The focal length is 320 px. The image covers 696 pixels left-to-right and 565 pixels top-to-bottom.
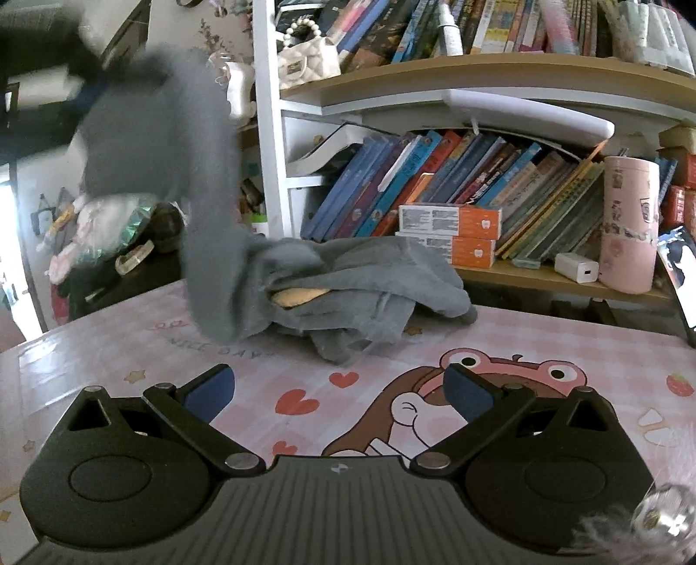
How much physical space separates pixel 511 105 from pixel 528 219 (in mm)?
169

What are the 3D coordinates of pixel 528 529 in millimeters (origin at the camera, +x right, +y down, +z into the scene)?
(30, 37, 33)

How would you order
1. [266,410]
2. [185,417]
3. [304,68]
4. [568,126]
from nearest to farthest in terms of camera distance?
[185,417], [266,410], [568,126], [304,68]

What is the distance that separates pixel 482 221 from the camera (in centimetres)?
38.8

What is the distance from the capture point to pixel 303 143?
1.990ft

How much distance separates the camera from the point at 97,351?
0.33 metres

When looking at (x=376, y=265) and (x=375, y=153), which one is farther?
(x=375, y=153)

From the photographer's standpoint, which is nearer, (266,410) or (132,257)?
(266,410)

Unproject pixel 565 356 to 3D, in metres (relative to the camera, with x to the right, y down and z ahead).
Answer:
(0.221, 0.065, 0.255)

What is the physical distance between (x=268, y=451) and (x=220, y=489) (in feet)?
0.54

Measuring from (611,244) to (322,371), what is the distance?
366 mm

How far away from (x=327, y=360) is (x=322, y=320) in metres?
0.05

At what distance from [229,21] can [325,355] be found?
3.069 ft

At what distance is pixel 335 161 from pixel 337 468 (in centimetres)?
53.4

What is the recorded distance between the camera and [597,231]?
0.34m

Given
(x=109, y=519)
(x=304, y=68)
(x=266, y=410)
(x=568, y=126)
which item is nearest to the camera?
(x=109, y=519)

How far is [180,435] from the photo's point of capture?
0.06 metres

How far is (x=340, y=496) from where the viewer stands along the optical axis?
0.05 metres

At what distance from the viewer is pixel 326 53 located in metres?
0.43

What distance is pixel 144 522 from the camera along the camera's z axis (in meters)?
0.03

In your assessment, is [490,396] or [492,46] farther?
[492,46]

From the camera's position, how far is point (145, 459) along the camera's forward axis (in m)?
0.05

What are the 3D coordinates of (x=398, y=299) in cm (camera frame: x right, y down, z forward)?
(5.0, 0.8, 26.4)
